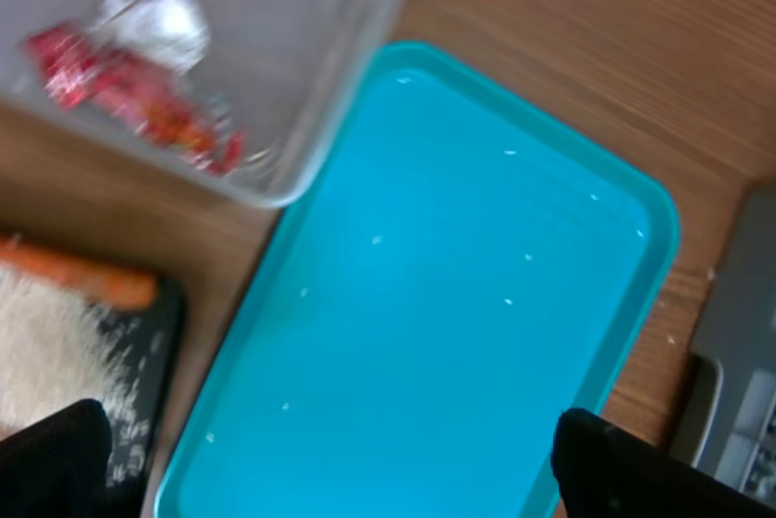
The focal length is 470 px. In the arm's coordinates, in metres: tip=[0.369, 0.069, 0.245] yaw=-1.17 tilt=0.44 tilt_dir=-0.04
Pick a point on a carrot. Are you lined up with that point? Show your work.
Carrot: pixel (119, 287)
Spot straight below the gripper: (265, 286)
Offset right in the image ≈ -0.092 m
Offset up in the image ≈ 0.004 m
Image right, in the arm's axes = (cos(yaw), sin(yaw)) = (cos(-1.17), sin(-1.17)) = (0.390, -0.921)
Image up, in the arm's axes = (-sin(yaw), cos(yaw)) = (0.921, 0.390)
Move = offset right × image right + offset up × image up = -0.092 × (0.390, -0.921) + 0.004 × (0.921, 0.390) = (-0.032, 0.086) m
New position = tip + move = (0.369, 0.069) + (-0.032, 0.086) = (0.337, 0.155) m
Distance to move = √((-0.032)² + 0.086²) = 0.092 m
Lined up (within 0.02 m)? 0.092 ≥ 0.02, so no
